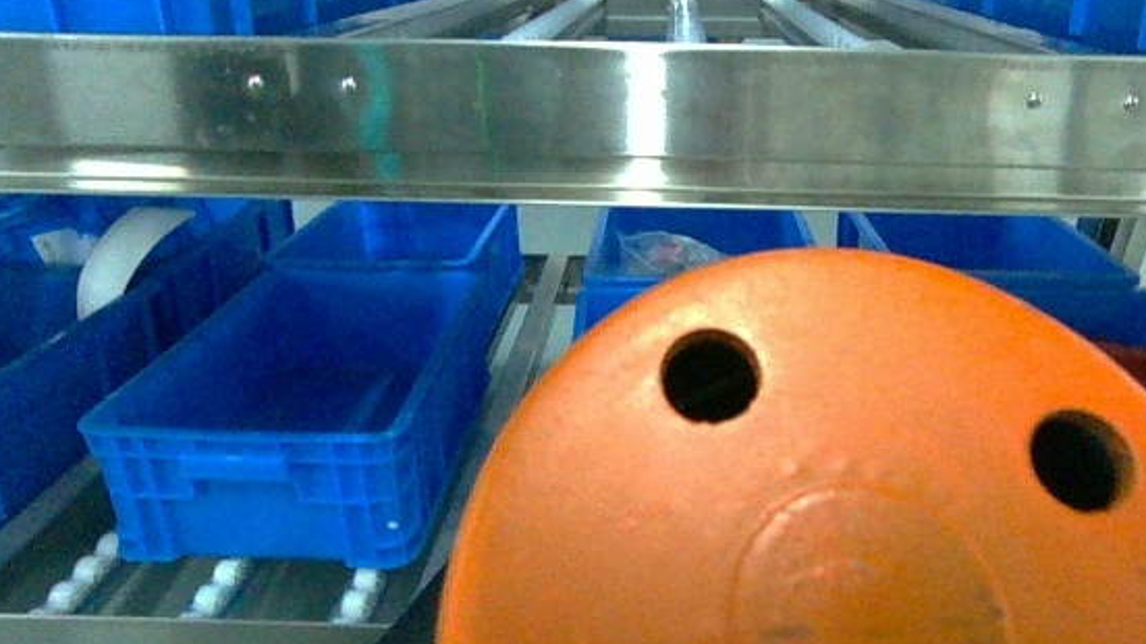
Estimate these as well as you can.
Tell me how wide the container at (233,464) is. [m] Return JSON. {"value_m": 0.413}
